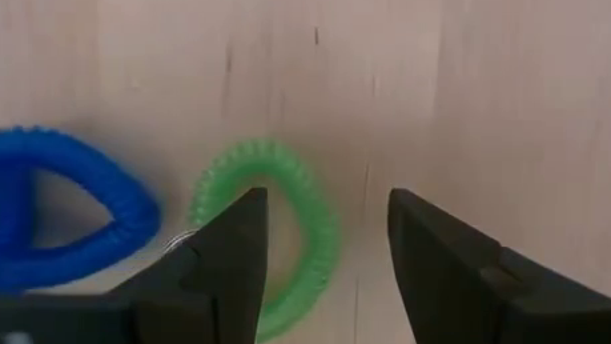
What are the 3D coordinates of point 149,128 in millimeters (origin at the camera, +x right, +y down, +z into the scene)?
(-46, -13, 124)

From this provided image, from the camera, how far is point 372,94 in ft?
0.416

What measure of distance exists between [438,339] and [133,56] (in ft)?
0.342

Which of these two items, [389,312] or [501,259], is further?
[389,312]

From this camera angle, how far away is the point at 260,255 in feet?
0.296

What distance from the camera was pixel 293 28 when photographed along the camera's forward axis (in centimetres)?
12.2

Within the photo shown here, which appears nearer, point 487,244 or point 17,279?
point 487,244

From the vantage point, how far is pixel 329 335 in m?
0.141

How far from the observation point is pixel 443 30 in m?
0.124

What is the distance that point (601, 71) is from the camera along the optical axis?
0.430 ft

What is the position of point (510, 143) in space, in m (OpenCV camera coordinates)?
(0.062, -0.009, 0.133)

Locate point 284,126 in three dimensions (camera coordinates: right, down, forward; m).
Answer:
(-0.006, -0.014, 0.127)

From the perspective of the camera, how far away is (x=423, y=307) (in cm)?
8.7

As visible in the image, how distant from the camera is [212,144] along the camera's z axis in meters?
0.127

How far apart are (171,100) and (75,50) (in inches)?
1.20

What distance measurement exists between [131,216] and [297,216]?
47mm

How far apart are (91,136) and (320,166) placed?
6.8 centimetres

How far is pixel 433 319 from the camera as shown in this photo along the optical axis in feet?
0.274

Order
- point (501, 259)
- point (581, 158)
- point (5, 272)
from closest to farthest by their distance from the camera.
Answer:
point (501, 259), point (5, 272), point (581, 158)

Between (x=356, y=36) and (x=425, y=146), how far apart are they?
0.126 ft

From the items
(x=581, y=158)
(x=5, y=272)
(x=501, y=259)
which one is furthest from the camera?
(x=581, y=158)

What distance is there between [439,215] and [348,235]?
0.156 ft

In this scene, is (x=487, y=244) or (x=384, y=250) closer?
(x=487, y=244)
